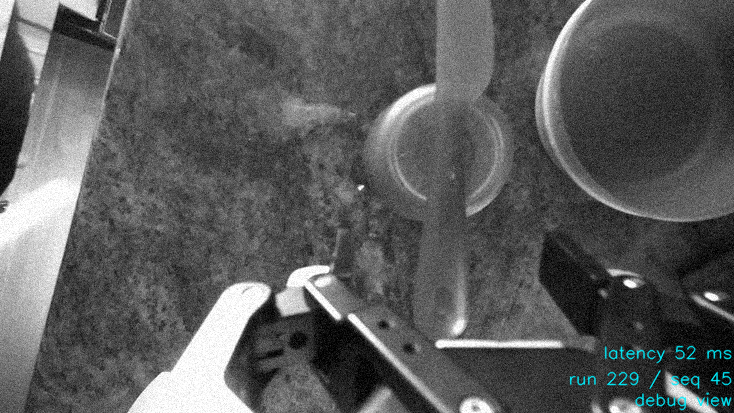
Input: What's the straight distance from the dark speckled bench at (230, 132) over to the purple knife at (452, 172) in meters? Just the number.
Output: 0.154
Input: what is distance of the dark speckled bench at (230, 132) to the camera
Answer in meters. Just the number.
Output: 0.257
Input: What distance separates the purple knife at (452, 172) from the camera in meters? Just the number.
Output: 0.162
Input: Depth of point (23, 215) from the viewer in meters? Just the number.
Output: 1.232
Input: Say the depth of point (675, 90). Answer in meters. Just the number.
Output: 0.232
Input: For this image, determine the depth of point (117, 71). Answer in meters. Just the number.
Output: 0.257
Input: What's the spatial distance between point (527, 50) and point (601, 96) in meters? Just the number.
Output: 0.049
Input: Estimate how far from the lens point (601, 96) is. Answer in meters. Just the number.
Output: 0.235
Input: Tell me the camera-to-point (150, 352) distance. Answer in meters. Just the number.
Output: 0.271
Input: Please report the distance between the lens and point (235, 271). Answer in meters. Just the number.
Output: 0.265
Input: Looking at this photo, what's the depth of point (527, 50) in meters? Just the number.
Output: 0.247
